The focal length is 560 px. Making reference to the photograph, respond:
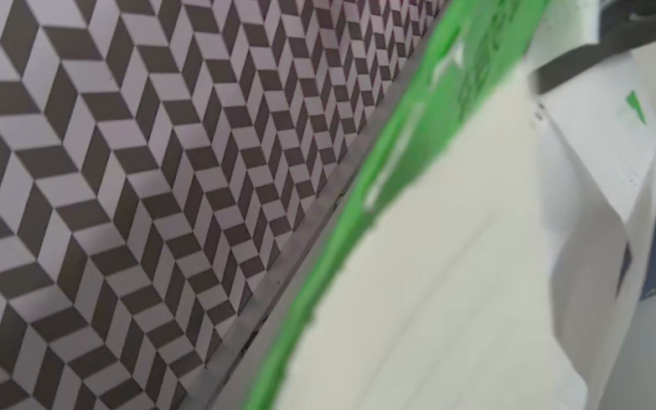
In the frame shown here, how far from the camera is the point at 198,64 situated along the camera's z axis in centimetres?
40.5

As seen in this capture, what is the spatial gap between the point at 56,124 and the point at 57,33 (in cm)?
4.7

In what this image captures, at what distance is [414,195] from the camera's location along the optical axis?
0.226 feet

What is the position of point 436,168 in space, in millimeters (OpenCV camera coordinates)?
(14, -4, 73)

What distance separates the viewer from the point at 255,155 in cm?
48.2

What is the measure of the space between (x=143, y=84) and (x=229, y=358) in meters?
0.222

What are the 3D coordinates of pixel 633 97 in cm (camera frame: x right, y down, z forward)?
(9.0, -3.0, 16.4)

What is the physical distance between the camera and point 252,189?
0.487 m

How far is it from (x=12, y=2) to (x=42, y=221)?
0.112 metres

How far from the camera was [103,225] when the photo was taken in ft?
1.172

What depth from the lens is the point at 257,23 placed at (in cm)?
45.2

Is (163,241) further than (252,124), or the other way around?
(252,124)

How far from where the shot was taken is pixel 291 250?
1.764ft

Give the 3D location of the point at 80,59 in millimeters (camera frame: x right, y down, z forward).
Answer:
(-140, -77, 320)

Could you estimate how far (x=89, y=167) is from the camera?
1.115 feet

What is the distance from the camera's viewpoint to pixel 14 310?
0.316 m

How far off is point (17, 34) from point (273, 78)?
229 millimetres

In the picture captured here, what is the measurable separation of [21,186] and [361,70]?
399 mm

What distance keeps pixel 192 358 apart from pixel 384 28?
40.3 cm
